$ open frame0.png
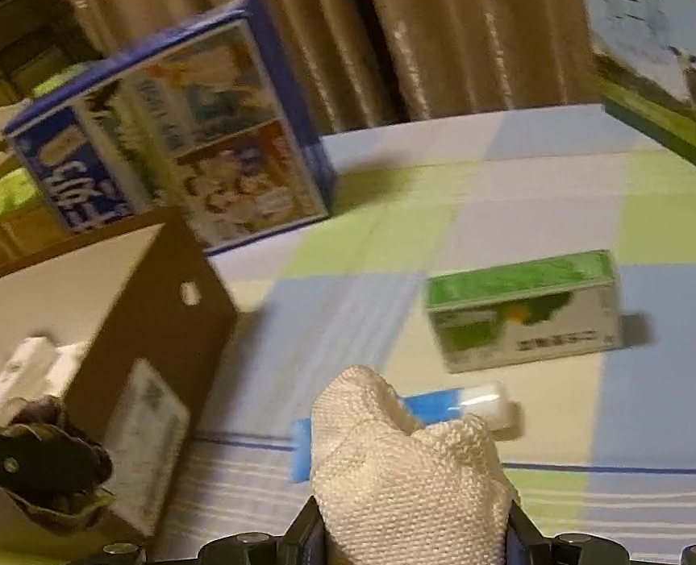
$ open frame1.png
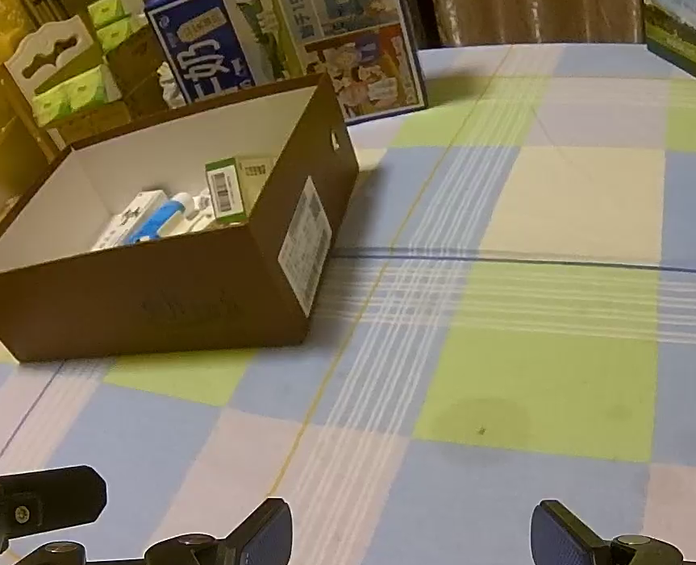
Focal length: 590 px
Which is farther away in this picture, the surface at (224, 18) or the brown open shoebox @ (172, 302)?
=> The surface at (224, 18) sits farther back.
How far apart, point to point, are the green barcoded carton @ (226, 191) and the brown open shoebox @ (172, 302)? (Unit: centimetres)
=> Estimated: 11.1 cm.
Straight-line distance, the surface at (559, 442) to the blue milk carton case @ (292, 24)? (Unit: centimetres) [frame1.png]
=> Close to 52.0 cm.
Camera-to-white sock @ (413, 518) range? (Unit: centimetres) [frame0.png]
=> Approximately 11.1 cm.
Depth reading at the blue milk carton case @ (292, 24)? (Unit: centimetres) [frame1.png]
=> Around 62.9 cm.
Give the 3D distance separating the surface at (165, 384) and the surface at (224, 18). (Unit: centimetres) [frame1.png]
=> About 40.7 cm.
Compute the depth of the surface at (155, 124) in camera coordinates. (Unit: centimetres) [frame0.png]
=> It's about 53.0 cm away.
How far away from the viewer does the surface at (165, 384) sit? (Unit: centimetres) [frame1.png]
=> I'd estimate 47.2 cm.
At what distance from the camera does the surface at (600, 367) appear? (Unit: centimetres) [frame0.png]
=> The depth is 34.2 cm.
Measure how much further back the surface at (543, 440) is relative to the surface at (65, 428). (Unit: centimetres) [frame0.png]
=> 8.7 cm.
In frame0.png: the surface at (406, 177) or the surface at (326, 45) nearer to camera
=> It looks like the surface at (406, 177) is nearer.
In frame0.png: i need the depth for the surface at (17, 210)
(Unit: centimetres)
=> That's 128.9 cm.
